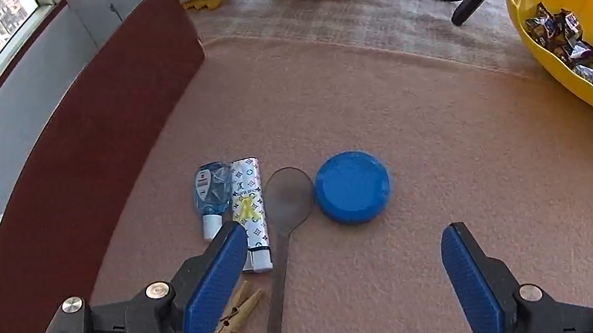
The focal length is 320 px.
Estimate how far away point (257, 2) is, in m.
0.353
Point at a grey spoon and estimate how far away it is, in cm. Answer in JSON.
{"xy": [284, 233], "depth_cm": 20.3}
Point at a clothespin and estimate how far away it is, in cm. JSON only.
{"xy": [234, 320], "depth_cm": 16.7}
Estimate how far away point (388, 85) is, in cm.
27.1
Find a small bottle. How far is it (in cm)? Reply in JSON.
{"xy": [211, 191], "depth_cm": 20.5}
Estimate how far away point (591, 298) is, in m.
0.163
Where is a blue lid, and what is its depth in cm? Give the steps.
Pixel: (352, 179)
Opposite edges: (314, 187), (391, 187)
Apparent size = 391 − 314 = 77 px
Real size ≈ 5.0 cm
Depth = focal length × real size ÷ apparent size = 320 × 5.0 ÷ 77 = 20.8 cm
